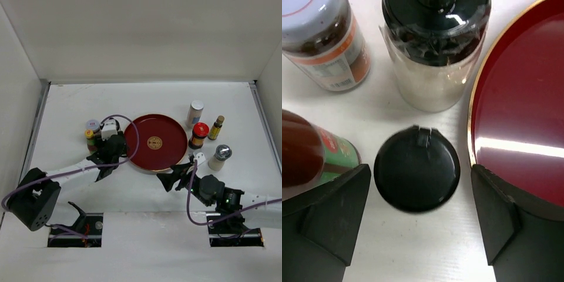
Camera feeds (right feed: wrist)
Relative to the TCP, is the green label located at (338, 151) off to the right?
no

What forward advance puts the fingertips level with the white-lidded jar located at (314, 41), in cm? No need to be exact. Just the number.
6

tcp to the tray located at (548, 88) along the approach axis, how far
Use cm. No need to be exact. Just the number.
10

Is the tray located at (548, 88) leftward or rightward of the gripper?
right

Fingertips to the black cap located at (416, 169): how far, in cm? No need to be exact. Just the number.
4

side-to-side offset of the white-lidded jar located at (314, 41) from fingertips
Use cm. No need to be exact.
left 7

